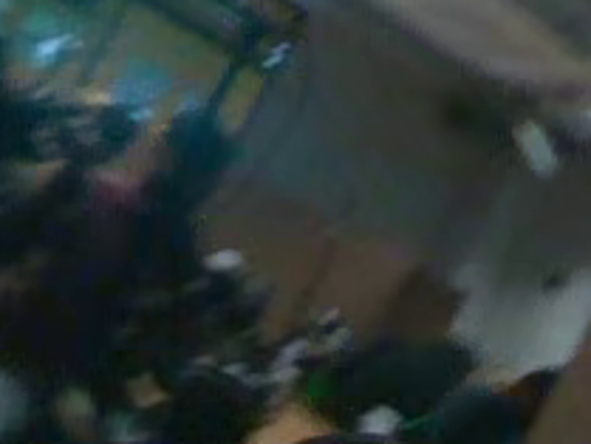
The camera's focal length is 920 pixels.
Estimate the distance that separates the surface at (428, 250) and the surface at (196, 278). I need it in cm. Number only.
44.1
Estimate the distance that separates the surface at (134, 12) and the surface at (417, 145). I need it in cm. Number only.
56.2
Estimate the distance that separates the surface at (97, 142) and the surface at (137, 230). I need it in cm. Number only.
16.4
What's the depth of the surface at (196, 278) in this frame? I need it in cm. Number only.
170.9
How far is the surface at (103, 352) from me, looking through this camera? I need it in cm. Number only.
167.0
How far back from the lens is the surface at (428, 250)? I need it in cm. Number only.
180.0
